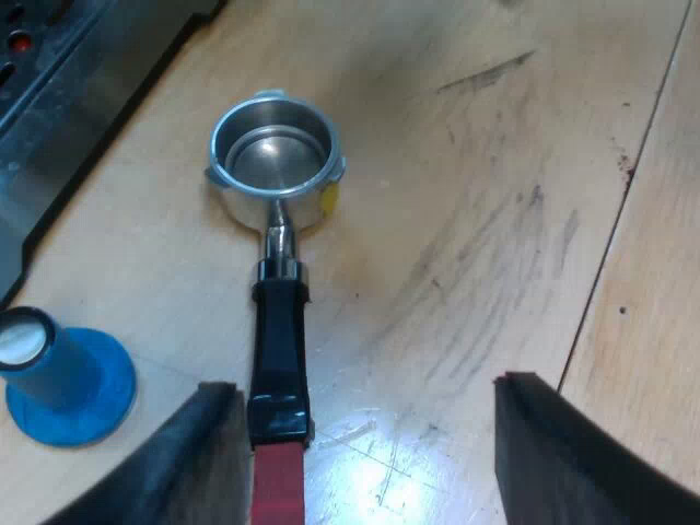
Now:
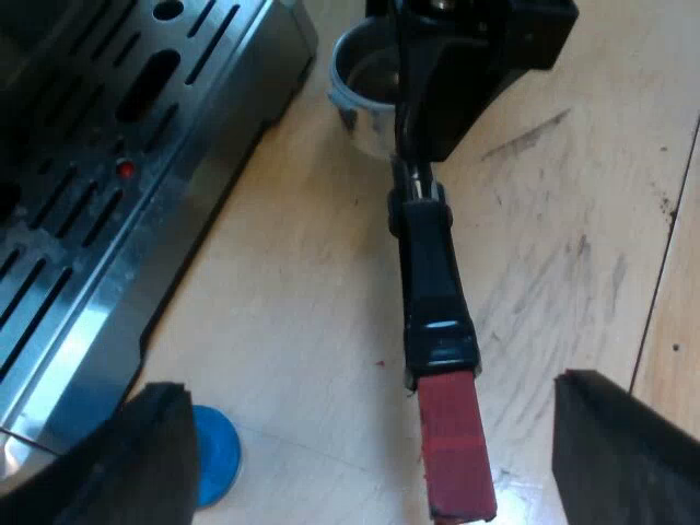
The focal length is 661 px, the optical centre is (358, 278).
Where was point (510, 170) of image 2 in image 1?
[466, 107]
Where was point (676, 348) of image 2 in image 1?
[623, 311]
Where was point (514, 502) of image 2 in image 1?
[439, 460]
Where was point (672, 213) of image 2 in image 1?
[629, 172]
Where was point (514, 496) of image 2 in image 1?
[439, 453]
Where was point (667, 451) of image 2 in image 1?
on the gripper
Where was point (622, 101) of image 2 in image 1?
[589, 49]
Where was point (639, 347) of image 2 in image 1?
[584, 307]
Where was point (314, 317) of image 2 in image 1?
[236, 244]
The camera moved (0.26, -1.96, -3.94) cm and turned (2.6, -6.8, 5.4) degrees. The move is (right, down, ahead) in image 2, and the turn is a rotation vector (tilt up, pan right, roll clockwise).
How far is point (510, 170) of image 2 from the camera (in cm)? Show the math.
Match in image 1: (466, 107)
Lens distortion: small
Without the rotation = (466, 107) rotated by (-2.6, 6.8, -5.4) degrees = (531, 122)
Parallax in y = 122 − 170 = -48 px
Pixels from centre = 122 − 278 = -156 px
Depth = (focal length × move down − pixels from centre × move ahead) ÷ parallax = (661 × (-1.96) − (-156) × (-3.94)) ÷ (-48) = (-1295.56 − 614.64) ÷ (-48) = -1910.2 ÷ (-48) = 39.8 cm
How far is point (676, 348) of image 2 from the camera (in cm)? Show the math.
Match in image 1: (623, 311)
Lens distortion: small
Without the rotation = (623, 311) rotated by (-2.6, 6.8, -5.4) degrees = (723, 313)
Parallax in x = 723 − 676 = 47 px
Pixels from centre = 723 − 358 = 365 px
Depth = (focal length × move right − pixels from centre × move ahead) ÷ parallax = (661 × 0.26 − 365 × (-3.94)) ÷ 47 = (171.86 − (-1438.1)) ÷ 47 = 1609.96 ÷ 47 = 34.3 cm
